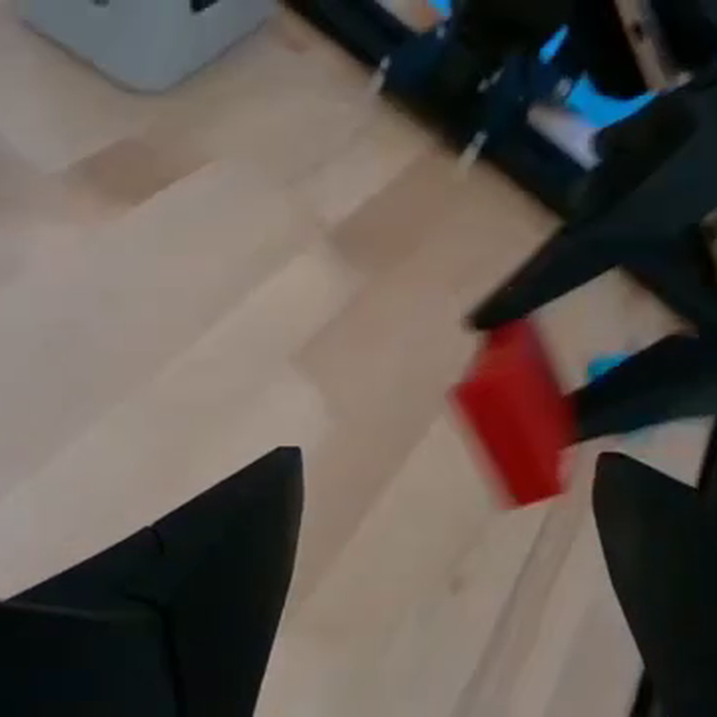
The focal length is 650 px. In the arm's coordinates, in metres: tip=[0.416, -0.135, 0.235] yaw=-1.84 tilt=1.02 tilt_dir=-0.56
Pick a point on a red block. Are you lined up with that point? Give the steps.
Red block: pixel (514, 407)
Spot straight below the gripper: (187, 685)
Gap right in the picture: about 0.029 m
Gap up in the picture: about 0.031 m
Picture right, in the arm's axes = (cos(yaw), sin(yaw)) = (cos(-1.84), sin(-1.84)) = (-0.266, -0.964)
Picture up, in the arm's axes = (-sin(yaw), cos(yaw)) = (0.964, -0.266)
Move = gap right * picture right + gap up * picture up = 0.029 * (-0.266, -0.964) + 0.031 * (0.964, -0.266) = (0.022, -0.036) m
Goal = tip + move = (0.416, -0.135) + (0.022, -0.036) = (0.438, -0.171) m
Distance to move = sqrt(0.022^2 + (-0.036)^2) = 0.042 m
Lined up (within 0.02 m)? 0.042 >= 0.02, so no
